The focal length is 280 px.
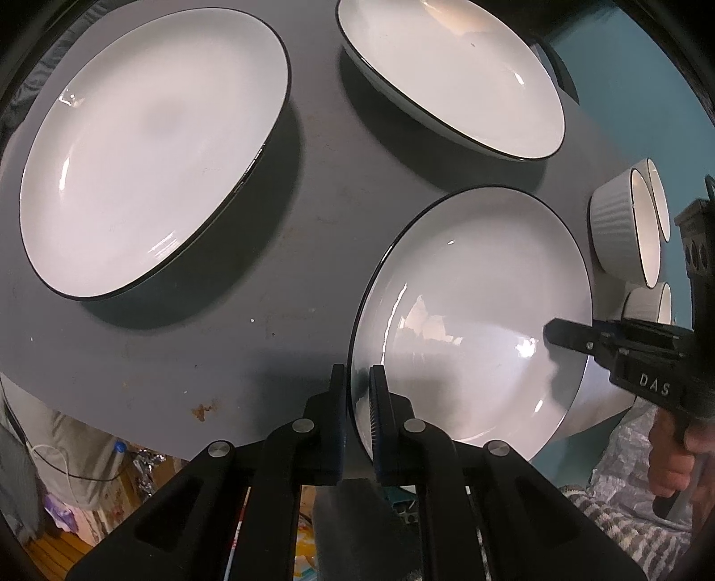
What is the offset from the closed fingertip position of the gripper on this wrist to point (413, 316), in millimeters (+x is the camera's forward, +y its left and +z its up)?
(1, -29, 27)

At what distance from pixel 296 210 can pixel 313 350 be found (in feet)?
0.24

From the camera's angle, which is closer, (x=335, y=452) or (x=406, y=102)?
(x=335, y=452)

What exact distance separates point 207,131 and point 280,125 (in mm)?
41

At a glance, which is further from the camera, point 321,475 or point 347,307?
point 347,307

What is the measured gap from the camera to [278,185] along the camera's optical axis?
0.13 m

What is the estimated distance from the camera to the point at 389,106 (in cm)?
13.8

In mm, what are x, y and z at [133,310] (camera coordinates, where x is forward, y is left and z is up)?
(112, 121, -5)

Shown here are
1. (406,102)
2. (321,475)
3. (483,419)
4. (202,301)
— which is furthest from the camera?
(483,419)

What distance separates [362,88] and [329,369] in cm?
17.1

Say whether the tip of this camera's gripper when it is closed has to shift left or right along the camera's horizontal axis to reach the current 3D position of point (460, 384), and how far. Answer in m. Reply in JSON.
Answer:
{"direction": "right", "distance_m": 0.061}

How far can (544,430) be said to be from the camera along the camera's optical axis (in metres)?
0.14

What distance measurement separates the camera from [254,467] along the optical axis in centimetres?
6.2

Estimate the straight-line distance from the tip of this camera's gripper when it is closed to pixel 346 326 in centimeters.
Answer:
2.5

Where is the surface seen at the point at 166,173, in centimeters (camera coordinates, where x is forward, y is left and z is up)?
(10.5, 9.8, 6.6)

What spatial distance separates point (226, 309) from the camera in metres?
0.13

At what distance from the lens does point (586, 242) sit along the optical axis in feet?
0.64

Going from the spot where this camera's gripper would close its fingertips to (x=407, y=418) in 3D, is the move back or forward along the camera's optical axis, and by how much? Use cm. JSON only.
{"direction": "back", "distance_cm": 4.8}

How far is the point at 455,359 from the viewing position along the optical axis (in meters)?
0.14

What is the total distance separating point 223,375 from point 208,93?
0.16 metres

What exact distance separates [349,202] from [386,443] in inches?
4.58

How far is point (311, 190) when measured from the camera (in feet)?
0.44

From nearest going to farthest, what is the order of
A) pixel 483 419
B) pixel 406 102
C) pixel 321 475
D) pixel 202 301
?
pixel 321 475
pixel 406 102
pixel 202 301
pixel 483 419

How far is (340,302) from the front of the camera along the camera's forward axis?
14.1 cm

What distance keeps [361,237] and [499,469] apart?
0.12m

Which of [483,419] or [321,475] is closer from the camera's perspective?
[321,475]

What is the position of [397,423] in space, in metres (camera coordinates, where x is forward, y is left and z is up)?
(0.079, -0.013, -0.039)
